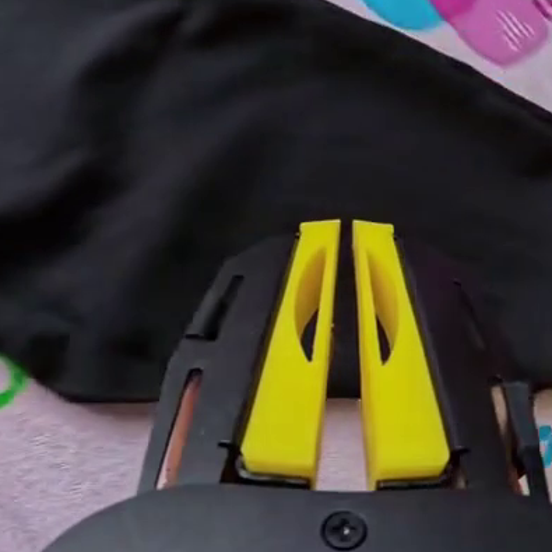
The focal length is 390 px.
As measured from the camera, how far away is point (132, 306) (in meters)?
0.237

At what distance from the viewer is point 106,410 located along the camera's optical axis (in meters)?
0.251

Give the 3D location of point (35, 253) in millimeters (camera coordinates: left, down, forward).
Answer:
(153, -11, 226)

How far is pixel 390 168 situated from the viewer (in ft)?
0.887

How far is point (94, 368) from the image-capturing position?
9.03 inches

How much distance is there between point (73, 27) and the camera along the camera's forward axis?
24.5 cm

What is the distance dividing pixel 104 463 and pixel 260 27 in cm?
33.4

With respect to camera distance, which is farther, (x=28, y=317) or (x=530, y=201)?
(x=530, y=201)

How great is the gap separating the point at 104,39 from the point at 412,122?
243mm

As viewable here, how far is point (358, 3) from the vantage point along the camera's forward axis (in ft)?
0.949

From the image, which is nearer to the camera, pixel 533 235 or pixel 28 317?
pixel 28 317

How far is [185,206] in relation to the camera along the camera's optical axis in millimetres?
251

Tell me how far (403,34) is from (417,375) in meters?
0.301

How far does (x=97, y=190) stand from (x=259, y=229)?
0.111 m

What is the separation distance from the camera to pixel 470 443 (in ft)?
0.206

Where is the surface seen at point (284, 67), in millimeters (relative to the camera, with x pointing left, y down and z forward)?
(-3, -152, 264)

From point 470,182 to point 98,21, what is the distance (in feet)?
1.042

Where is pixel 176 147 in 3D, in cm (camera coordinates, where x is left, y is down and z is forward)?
(6.9, -8.5, 25.4)

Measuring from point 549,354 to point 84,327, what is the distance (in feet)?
1.139

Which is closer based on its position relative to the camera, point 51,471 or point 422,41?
point 51,471

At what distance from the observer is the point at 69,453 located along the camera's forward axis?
0.240 m
